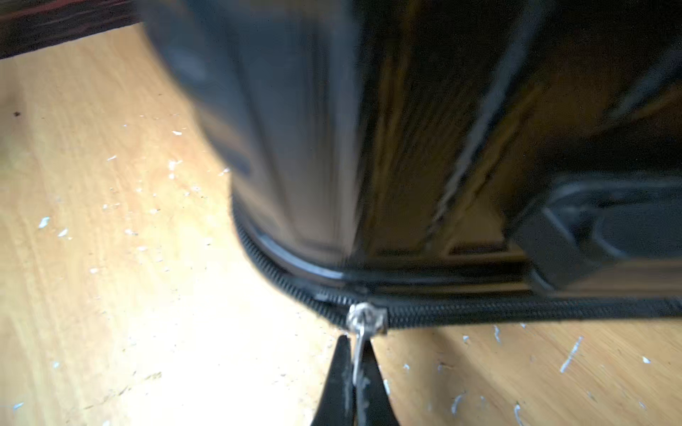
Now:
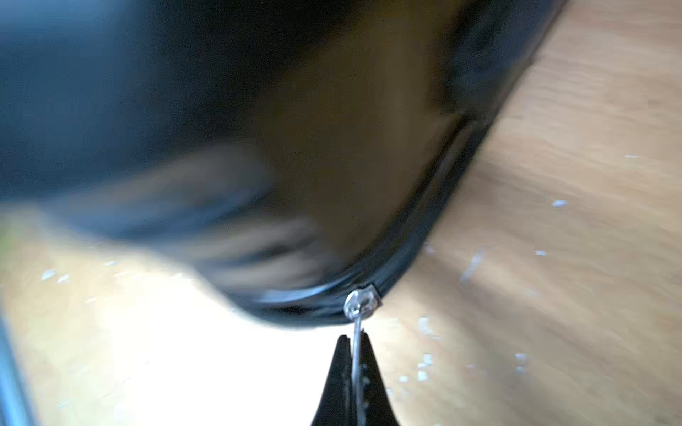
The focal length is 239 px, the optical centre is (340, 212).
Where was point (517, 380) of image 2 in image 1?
out of view
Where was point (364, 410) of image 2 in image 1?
on the gripper
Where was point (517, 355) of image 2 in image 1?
out of view
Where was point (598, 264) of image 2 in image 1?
out of view
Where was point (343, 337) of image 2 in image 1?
on the gripper
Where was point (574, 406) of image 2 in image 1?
out of view
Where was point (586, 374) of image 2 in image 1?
out of view
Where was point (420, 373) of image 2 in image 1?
out of view
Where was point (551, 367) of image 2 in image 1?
out of view
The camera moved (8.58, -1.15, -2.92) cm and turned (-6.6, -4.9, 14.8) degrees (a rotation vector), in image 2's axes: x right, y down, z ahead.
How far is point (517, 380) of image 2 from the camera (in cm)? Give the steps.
Same point in image 1: out of view, so can't triangulate
Depth ≈ 15.5 cm
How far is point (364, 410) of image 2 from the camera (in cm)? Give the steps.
Same point in image 1: it moves with the camera, so can't triangulate
Depth ≈ 6.5 cm
